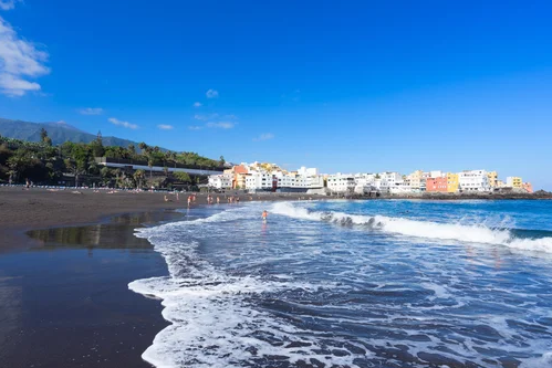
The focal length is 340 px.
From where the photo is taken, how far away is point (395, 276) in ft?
26.8

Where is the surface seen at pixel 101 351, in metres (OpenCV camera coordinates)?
(-1.87, 1.80, 3.60)

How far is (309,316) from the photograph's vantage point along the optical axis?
17.1 feet

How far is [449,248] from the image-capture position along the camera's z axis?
44.1 feet

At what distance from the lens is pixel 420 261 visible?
10.4 m

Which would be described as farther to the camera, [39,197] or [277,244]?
[39,197]

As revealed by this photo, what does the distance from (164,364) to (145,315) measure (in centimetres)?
159

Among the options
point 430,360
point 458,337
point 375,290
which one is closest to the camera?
point 430,360

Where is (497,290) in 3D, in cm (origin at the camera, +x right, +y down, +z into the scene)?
(457, 221, 725)

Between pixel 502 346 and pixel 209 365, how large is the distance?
145 inches

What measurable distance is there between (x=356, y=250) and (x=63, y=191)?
4682 cm

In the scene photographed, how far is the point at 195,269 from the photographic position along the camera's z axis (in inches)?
322

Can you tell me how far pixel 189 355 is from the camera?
3.74 meters

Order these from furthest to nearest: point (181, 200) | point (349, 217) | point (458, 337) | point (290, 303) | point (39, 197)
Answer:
point (181, 200) → point (39, 197) → point (349, 217) → point (290, 303) → point (458, 337)

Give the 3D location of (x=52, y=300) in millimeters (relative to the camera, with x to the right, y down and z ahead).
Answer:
(-3501, 1826, 5260)

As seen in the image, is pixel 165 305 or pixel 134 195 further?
pixel 134 195

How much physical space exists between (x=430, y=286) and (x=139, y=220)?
687 inches

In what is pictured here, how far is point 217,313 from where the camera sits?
519 centimetres

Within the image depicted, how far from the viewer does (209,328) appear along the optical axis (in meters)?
4.57

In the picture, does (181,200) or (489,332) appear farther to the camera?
(181,200)

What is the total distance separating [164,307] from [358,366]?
9.99ft

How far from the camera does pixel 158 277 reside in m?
7.10

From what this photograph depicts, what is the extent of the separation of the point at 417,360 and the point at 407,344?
1.54ft
